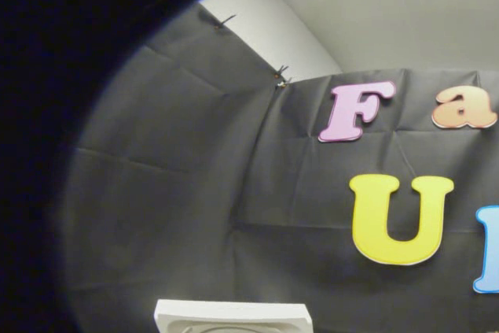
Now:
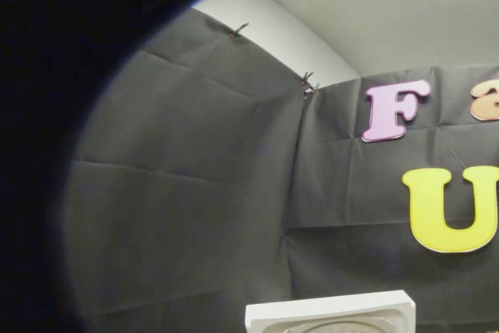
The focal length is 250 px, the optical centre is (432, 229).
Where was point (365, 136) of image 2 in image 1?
[322, 136]
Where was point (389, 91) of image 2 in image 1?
[353, 91]
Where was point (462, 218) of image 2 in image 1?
[405, 229]
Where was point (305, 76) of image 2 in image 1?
[280, 70]
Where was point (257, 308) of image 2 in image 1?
[166, 303]
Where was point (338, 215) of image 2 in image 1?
[284, 215]
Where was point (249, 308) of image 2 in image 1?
[160, 302]
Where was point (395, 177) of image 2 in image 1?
[344, 181]
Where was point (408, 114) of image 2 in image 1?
[367, 116]
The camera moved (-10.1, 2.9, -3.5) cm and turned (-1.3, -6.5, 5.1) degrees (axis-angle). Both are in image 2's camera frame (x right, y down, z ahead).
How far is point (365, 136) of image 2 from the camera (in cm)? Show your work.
Match in image 1: (322, 136)
Lens distortion: too large to triangulate
Estimated depth ≈ 97.0 cm
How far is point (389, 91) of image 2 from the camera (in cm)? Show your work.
Match in image 1: (353, 91)
Lens distortion: too large to triangulate
Estimated depth ≈ 98.5 cm
